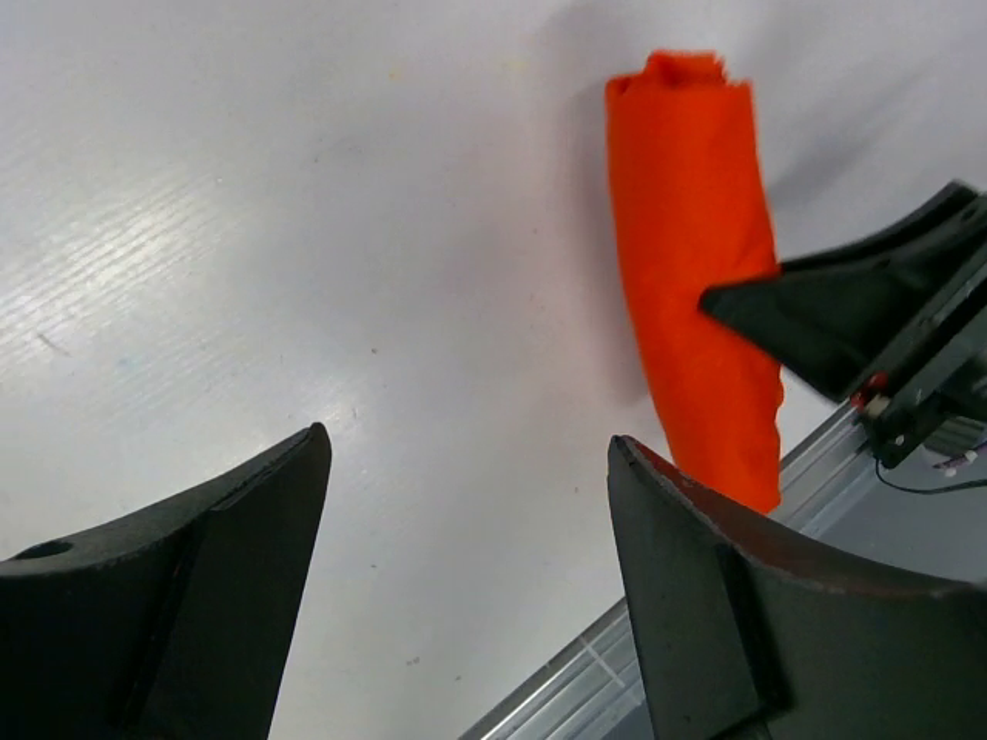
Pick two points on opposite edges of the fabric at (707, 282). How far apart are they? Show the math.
Physical size ≈ 7.1 cm
Endpoints: (626, 295), (774, 273)
Size in the image = √((774 - 626)² + (295 - 273)²) = 150 px
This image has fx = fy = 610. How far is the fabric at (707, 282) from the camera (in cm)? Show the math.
Distance = focal length × physical size / size in the image = 610 × 7.1 / 150 = 28.9 cm
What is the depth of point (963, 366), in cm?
25.6
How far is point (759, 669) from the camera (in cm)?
6.6
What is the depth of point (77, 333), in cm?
30.2
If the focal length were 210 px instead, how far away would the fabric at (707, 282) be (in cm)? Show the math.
Distance = focal length × physical size / size in the image = 210 × 7.1 / 150 = 9.9 cm
